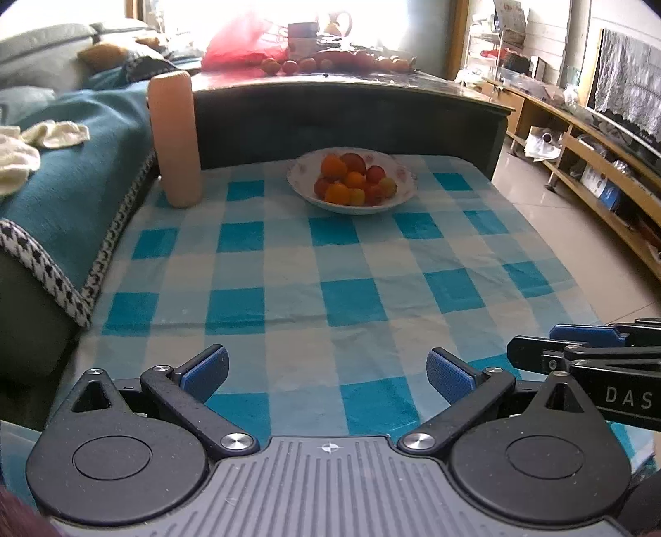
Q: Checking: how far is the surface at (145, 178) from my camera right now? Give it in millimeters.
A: roughly 404 millimeters
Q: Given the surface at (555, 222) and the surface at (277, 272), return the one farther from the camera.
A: the surface at (555, 222)
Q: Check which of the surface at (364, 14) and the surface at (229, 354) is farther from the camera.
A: the surface at (364, 14)
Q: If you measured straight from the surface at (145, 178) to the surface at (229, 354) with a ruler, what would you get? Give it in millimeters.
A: roughly 341 millimeters
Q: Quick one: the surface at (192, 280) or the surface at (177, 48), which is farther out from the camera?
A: the surface at (177, 48)
